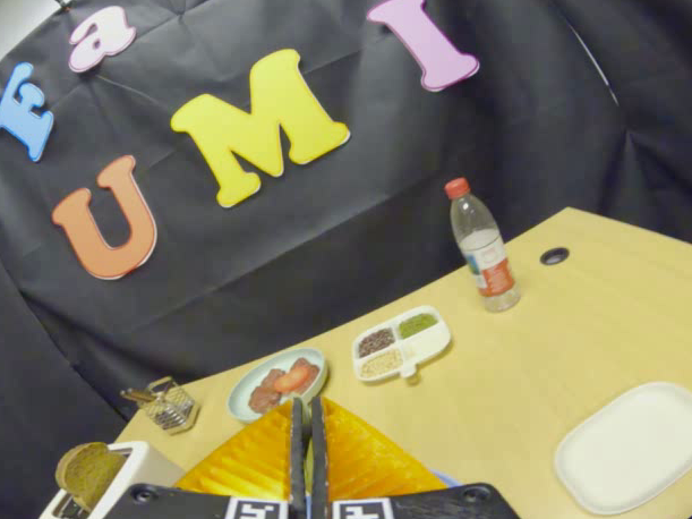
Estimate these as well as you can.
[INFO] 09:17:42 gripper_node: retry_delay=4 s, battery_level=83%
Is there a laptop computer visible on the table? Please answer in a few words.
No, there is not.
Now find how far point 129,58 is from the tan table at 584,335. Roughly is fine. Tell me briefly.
About 1192 mm, straight-line.
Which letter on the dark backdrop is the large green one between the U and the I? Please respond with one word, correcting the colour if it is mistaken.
Yellow.
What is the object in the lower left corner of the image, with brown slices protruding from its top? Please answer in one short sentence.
It is a white toaster holding bread.
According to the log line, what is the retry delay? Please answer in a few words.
4 s
